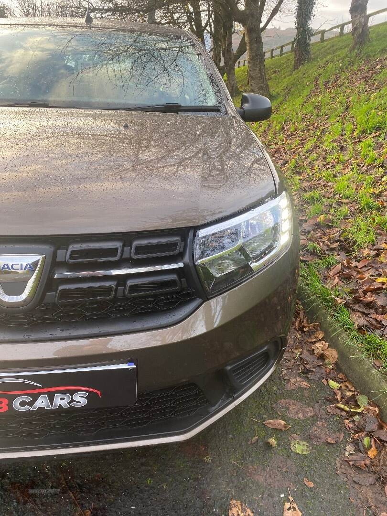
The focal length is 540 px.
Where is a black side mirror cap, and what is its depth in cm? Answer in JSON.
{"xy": [255, 108], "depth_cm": 324.6}
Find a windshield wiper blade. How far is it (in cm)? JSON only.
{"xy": [169, 108], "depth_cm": 282.2}
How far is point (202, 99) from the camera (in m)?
2.94
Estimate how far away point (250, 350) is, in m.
2.12
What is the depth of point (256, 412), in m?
2.58
